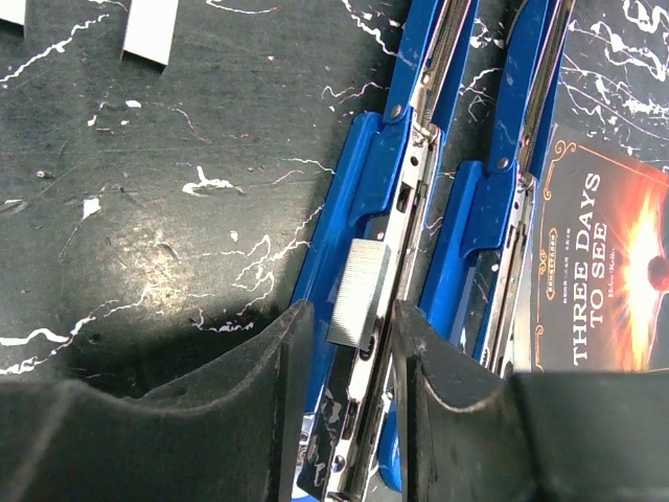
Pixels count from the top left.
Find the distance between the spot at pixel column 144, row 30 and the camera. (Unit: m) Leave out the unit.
0.141
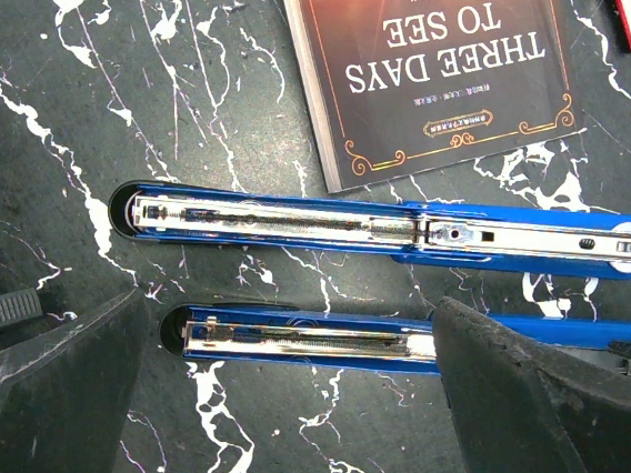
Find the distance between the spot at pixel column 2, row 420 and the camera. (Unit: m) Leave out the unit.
0.074
